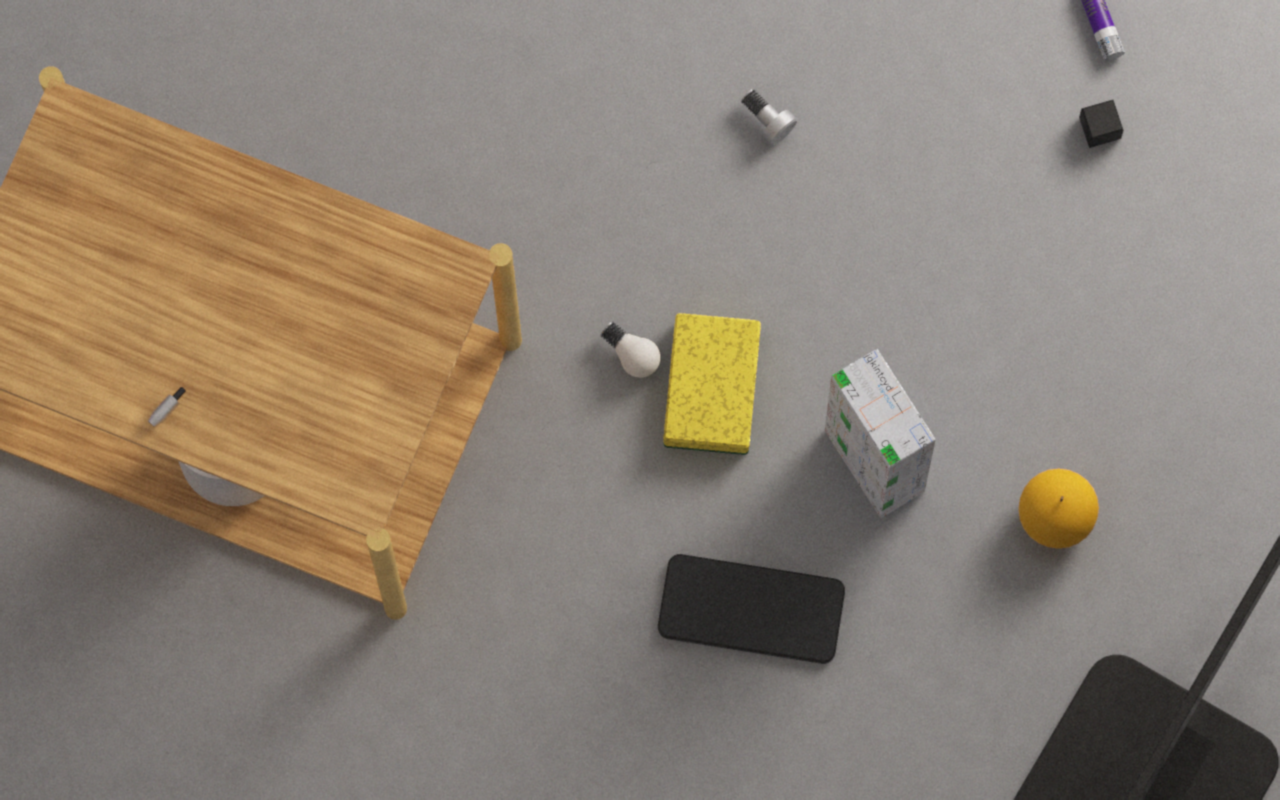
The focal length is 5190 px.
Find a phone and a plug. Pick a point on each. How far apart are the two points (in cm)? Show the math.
Phone: pixel (751, 608), depth ≈ 416.5 cm
Plug: pixel (165, 408), depth ≈ 393.6 cm
Offset in the image plane ≈ 47.7 cm
Depth offset = 416.5 − 393.6 = 22.9 cm
Total distance = √(offset in the image plane² + depth offset²) = √(47.7² + 22.9²) = 52.9 cm
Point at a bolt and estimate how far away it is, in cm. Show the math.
Location: (769, 117)
Edges: (746, 93), (787, 134)
Apparent size = √((787 − 746)² + (134 − 93)²) = 58 px
True size ≈ 5.0 cm
Distance from the camera = focal length × true size / apparent size = 5190 × 5.0 / 58 = 447.4 cm
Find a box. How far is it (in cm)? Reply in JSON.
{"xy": [879, 433], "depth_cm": 402.0}
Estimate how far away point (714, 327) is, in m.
4.201
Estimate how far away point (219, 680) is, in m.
4.162
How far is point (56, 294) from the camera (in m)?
3.969
